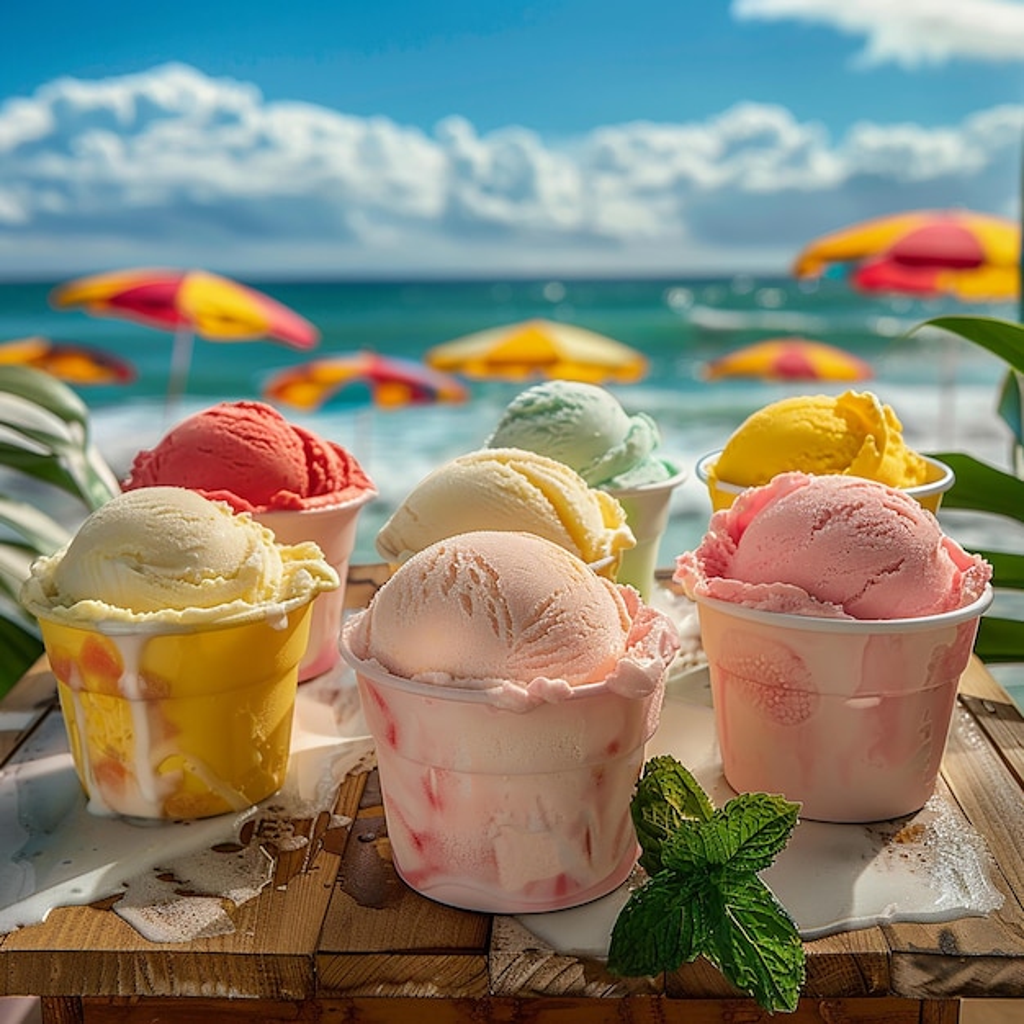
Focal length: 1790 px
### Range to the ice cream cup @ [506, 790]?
479 millimeters from the camera.

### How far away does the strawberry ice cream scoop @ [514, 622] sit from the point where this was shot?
Somewhere near 480 millimeters.

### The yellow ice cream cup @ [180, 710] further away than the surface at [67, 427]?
no

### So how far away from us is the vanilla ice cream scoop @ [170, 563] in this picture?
The camera is 531 millimeters from the vanilla ice cream scoop @ [170, 563].

